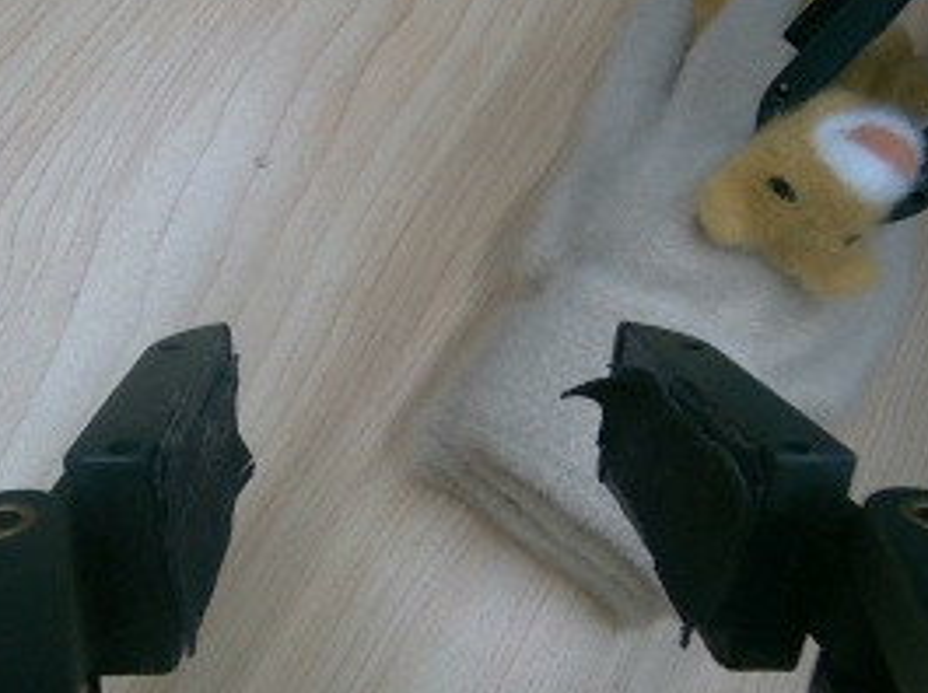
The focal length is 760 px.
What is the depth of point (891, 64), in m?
0.18
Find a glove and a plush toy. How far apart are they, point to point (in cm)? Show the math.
Glove: at (621, 264), depth ≈ 17.0 cm
Plush toy: at (800, 194), depth ≈ 15.2 cm
Difference in the image plane ≈ 3.2 cm
Depth difference = 17.0 − 15.2 = 1.8 cm
Total distance = √(difference in the image plane² + depth difference²) = √(3.2² + 1.8²) = 3.7 cm
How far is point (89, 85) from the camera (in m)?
0.21
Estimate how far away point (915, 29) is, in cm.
25.8
